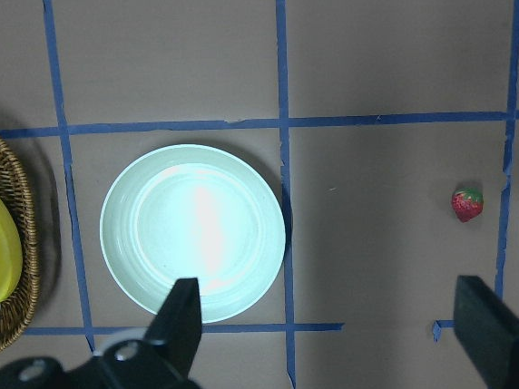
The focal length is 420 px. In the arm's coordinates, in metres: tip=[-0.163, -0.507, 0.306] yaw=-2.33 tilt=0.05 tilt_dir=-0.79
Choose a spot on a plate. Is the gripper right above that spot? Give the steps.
Plate: at (189, 210)
Spot straight below the gripper: (312, 177)
Offset right in the picture ≈ -0.134 m
Offset up in the picture ≈ -0.035 m
Picture right, in the arm's axes = (cos(yaw), sin(yaw)) = (cos(-2.33), sin(-2.33)) = (-0.688, -0.725)
Picture up, in the arm's axes = (-sin(yaw), cos(yaw)) = (0.725, -0.688)
Move = offset right × picture right + offset up × picture up = -0.134 × (-0.688, -0.725) + (-0.035) × (0.725, -0.688) = (0.067, 0.121) m
Goal = tip + move = (-0.163, -0.507) + (0.067, 0.121) = (-0.096, -0.386) m
Distance to move = √(0.067² + 0.121²) = 0.138 m
Lined up (within 0.02 m)? 0.138 ≥ 0.02, so no
